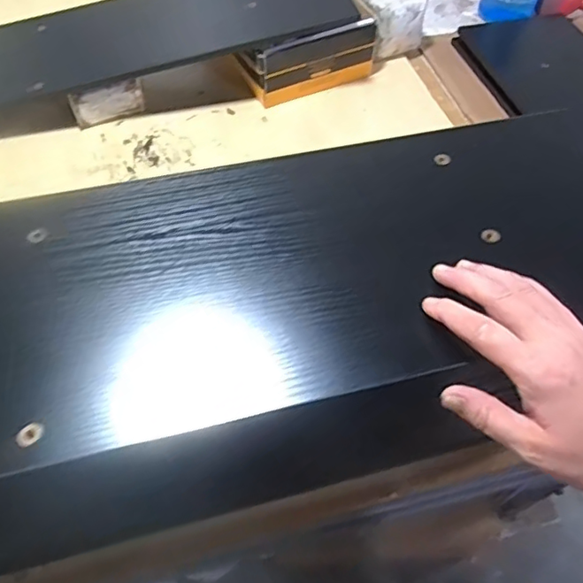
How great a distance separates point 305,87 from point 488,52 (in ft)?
1.256

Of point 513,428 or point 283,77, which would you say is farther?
point 283,77

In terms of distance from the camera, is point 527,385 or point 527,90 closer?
point 527,385

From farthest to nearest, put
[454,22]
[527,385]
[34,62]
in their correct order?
[454,22], [34,62], [527,385]

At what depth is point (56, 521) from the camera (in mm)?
565

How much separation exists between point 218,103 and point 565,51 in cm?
62.4

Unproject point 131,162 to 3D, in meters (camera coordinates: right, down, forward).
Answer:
(-0.236, -0.193, 0.804)

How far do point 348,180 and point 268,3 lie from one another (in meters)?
0.607

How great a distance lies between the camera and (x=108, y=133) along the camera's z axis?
33.16 inches

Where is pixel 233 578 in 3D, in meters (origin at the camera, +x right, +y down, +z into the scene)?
(-0.127, 0.607, 1.296)

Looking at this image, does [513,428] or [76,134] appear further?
[76,134]

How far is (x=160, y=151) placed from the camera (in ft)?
2.675

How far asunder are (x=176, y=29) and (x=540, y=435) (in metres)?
0.880

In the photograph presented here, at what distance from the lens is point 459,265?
390 millimetres

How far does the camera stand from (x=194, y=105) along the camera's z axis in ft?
2.921

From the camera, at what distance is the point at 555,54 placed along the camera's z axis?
0.959 m

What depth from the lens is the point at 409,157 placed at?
0.465 metres

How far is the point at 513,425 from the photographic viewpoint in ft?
1.104

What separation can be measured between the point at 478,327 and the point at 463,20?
983 mm

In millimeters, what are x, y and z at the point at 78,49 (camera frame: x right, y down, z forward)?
(-370, -422, 922)

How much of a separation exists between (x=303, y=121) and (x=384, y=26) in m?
0.227

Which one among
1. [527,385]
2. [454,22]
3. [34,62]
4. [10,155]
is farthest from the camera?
[454,22]

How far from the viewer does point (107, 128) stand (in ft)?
2.778
